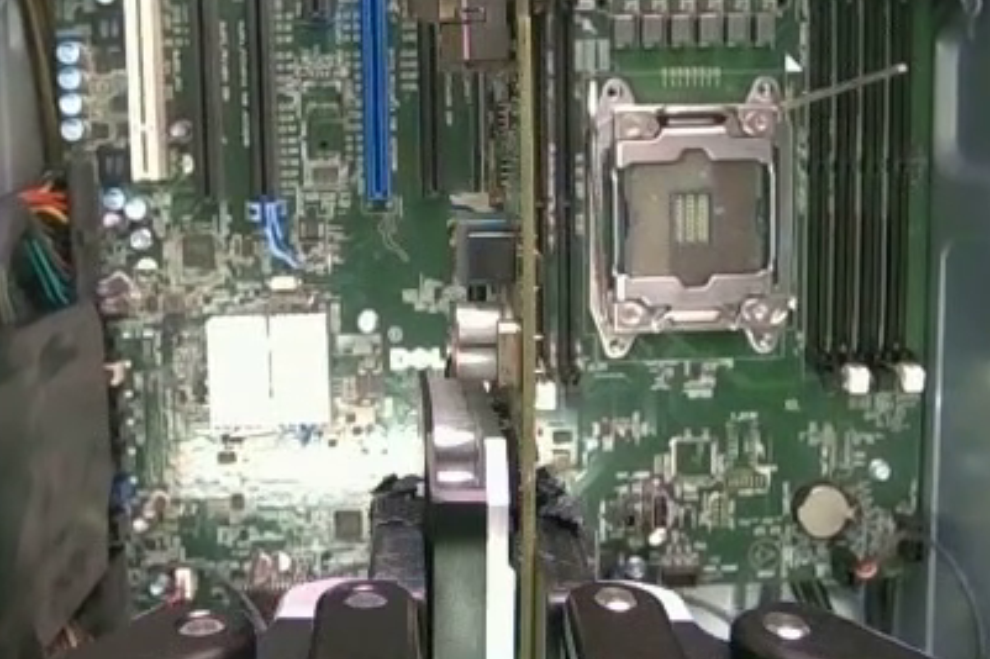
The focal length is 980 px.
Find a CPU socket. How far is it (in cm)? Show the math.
Location: (687, 191)
Edges: (688, 105), (692, 333)
Size in pixels = √((692 - 688)² + (333 - 105)²) = 228 px
Physical size ≈ 8.4 cm
Distance = focal length · physical size / size in pixels = 980 · 8.4 / 228 = 36.1 cm
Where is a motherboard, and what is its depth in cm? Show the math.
Location: (304, 151)
Edges: (105, 198), (926, 169)
Size in pixels = √((926 - 105)² + (198 - 169)²) = 822 px
Physical size ≈ 30.3 cm
Distance = focal length · physical size / size in pixels = 980 · 30.3 / 822 = 36.1 cm
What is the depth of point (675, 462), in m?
0.371
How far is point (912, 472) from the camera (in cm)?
37.4
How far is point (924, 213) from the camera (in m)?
0.363
